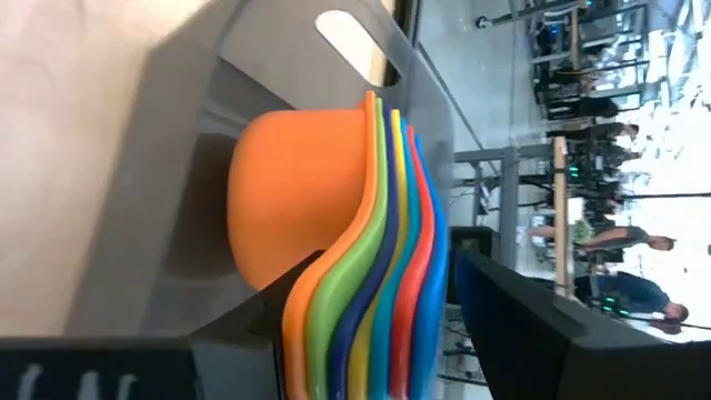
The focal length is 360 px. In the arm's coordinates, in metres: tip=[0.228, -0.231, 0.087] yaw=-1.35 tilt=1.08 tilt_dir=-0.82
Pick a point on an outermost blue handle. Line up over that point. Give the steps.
Outermost blue handle: at (439, 279)
Going straight down, the gripper lands at: (198, 254)
Offset right in the image: about -0.014 m (measured parallel to the ground, though from here the point appears right of the landing spot)
Offset up in the image: about -0.002 m
Image right, in the arm's axes = (cos(yaw), sin(yaw)) = (cos(-1.35), sin(-1.35)) = (0.219, -0.976)
Image up, in the arm's axes = (-sin(yaw), cos(yaw)) = (0.976, 0.219)
Move = offset right * image right + offset up * image up = -0.014 * (0.219, -0.976) + (-0.002) * (0.976, 0.219) = (-0.005, 0.013) m
Target = tip + move = (0.228, -0.231) + (-0.005, 0.013) = (0.223, -0.218) m
Distance to move = sqrt((-0.005)^2 + 0.013^2) = 0.014 m
Lined up before moving (within 0.02 m)? 0.014 < 0.02, so yes
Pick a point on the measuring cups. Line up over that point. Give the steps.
Measuring cups: at (301, 179)
Going straight down, the gripper lands at: (198, 254)
Offset right in the image: about -0.008 m (measured parallel to the ground, though from here the point appears right of the landing spot)
Offset up in the image: about 0.026 m
Image right, in the arm's axes = (cos(yaw), sin(yaw)) = (cos(-1.35), sin(-1.35)) = (0.219, -0.976)
Image up, in the arm's axes = (-sin(yaw), cos(yaw)) = (0.976, 0.219)
Move = offset right * image right + offset up * image up = -0.008 * (0.219, -0.976) + 0.026 * (0.976, 0.219) = (0.024, 0.014) m
Target = tip + move = (0.228, -0.231) + (0.024, 0.014) = (0.252, -0.217) m
Distance to move = sqrt(0.024^2 + 0.014^2) = 0.028 m
Lined up before moving (within 0.02 m)? 0.028 >= 0.02, so no
